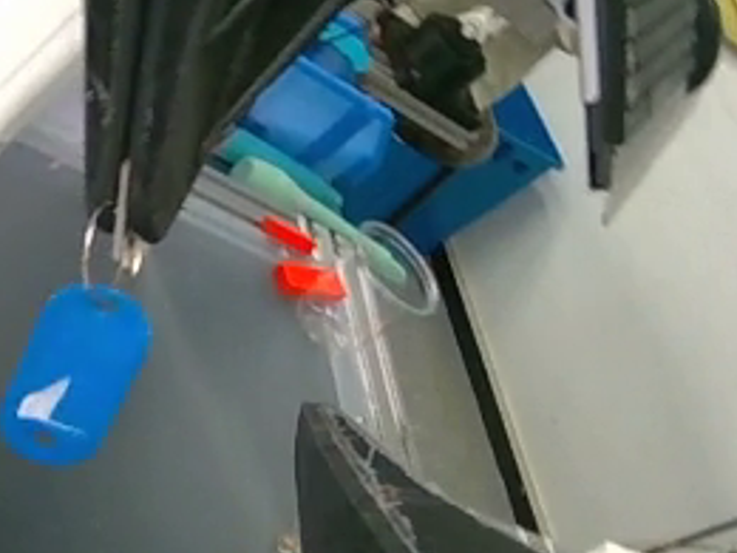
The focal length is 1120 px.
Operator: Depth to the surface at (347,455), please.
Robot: Maybe 4.7 in.
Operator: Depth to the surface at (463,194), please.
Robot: Maybe 110.5 in.
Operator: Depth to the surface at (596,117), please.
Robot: Maybe 25.5 in.
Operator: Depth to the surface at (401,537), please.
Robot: Maybe 3.8 in.
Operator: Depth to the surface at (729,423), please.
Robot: Maybe 94.4 in.
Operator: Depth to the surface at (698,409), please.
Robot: Maybe 96.7 in.
